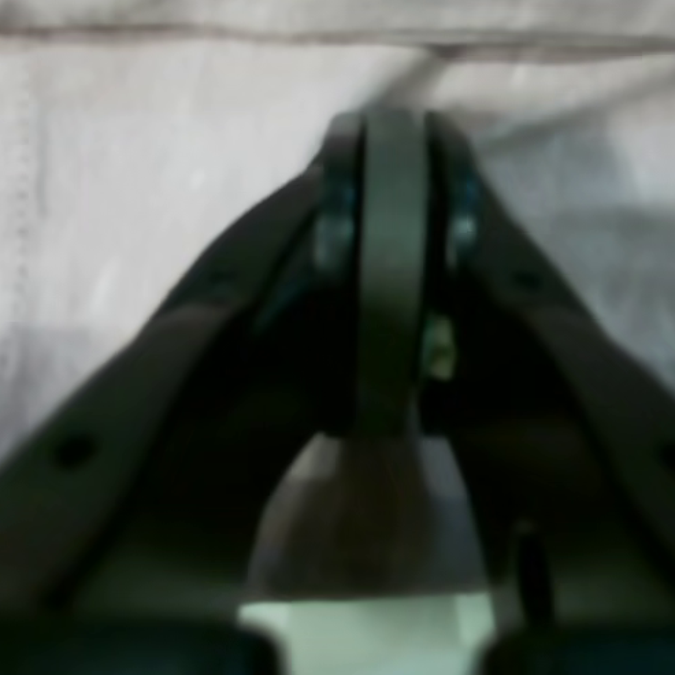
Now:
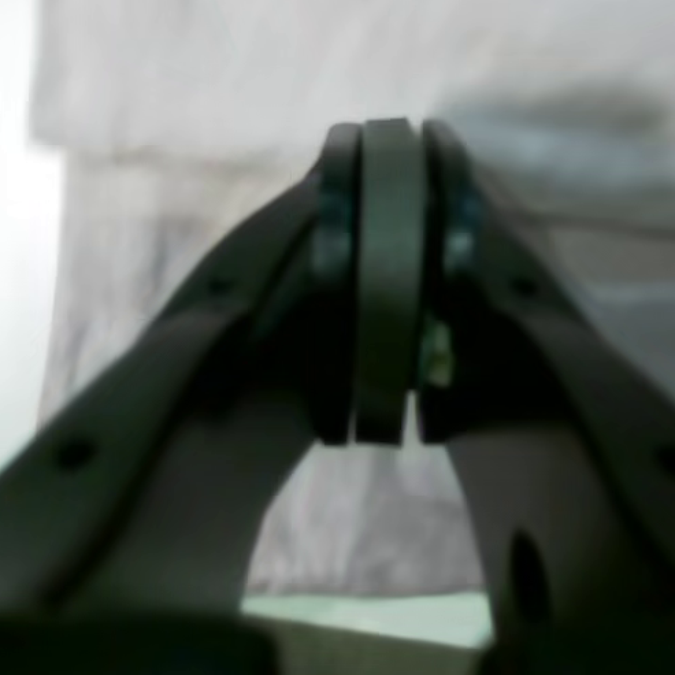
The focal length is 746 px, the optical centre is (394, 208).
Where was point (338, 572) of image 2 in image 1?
hidden
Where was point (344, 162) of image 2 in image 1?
on the gripper
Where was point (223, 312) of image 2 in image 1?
on the gripper
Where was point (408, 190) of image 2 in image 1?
on the gripper
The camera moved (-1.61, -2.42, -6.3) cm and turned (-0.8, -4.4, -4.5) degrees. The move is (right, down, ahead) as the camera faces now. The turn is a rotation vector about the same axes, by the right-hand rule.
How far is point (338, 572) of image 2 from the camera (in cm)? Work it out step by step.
In image 1: hidden, so can't triangulate
Depth by eye ≈ 18.6 cm
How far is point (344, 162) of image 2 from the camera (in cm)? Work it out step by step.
In image 1: it moves with the camera, so can't triangulate
Depth by eye ≈ 10.4 cm
